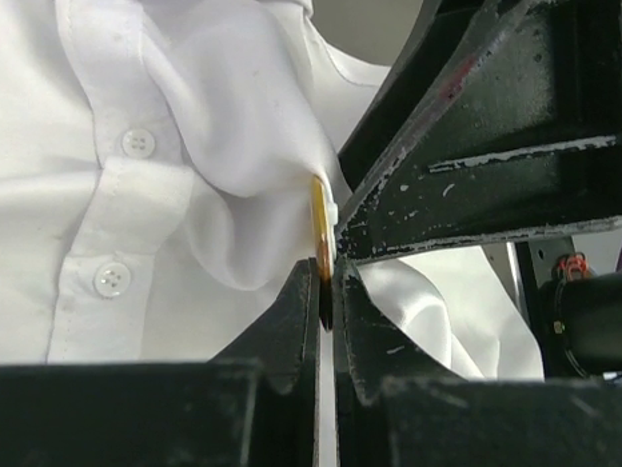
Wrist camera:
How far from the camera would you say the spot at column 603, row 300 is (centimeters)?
33.0 centimeters.
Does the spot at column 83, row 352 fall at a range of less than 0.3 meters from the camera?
Yes.
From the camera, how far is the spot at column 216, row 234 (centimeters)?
19.1 centimeters.
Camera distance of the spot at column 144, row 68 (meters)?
0.191 meters.
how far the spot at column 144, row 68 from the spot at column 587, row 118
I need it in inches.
5.9 inches.
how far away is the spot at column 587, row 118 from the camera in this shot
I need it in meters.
0.137 meters.
